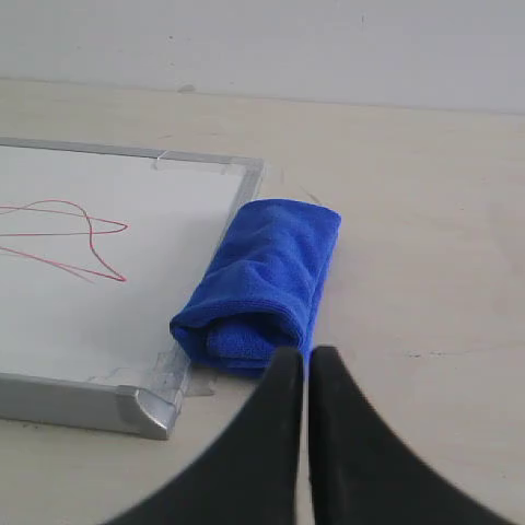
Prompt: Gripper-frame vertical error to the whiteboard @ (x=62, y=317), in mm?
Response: 101 mm down

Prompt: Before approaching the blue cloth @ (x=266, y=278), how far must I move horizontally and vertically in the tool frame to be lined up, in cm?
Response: 2.9 cm to the left; 6.5 cm down

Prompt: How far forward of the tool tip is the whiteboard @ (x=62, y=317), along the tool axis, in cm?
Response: Approximately 22.3 cm

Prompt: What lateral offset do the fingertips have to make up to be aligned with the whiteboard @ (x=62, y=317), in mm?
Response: 166 mm to the left

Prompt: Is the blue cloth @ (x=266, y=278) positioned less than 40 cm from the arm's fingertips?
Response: Yes

